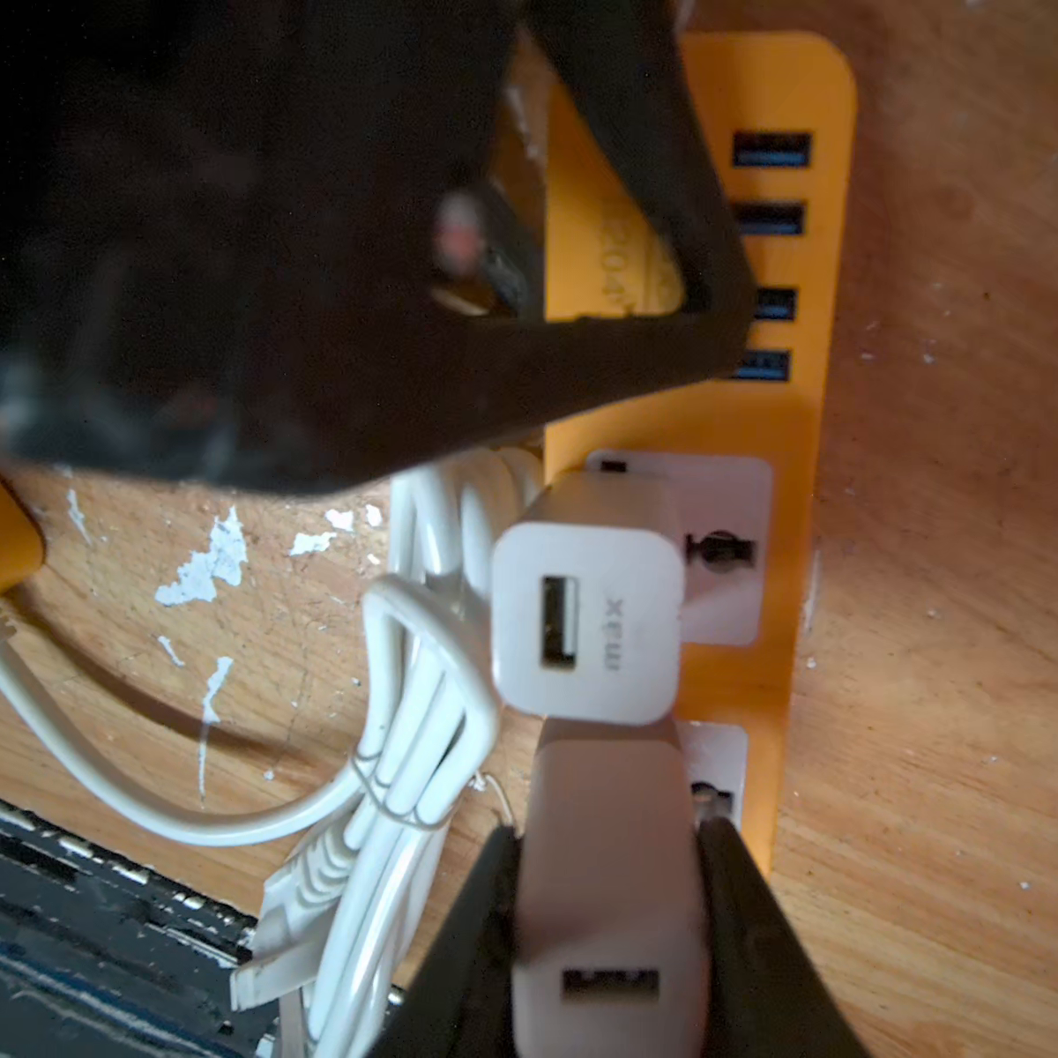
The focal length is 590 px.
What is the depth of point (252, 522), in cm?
15.7
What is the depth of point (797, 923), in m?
0.17
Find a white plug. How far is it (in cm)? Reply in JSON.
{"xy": [585, 622], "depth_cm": 8.5}
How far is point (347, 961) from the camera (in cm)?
15.5
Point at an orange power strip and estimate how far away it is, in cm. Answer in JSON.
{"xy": [767, 82], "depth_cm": 9.3}
